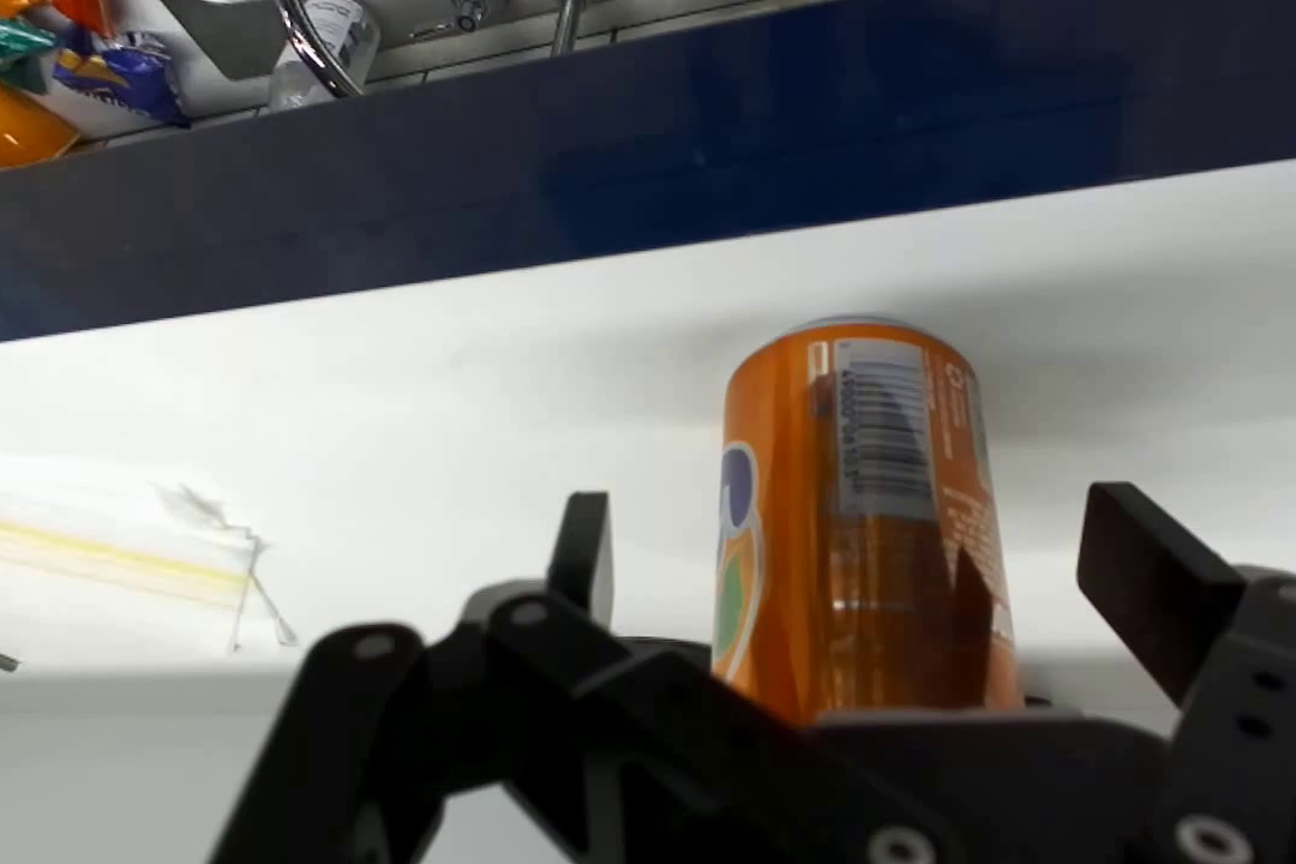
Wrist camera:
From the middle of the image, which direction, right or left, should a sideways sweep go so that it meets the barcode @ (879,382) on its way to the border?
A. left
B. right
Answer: B
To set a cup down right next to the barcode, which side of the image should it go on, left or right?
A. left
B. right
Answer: B
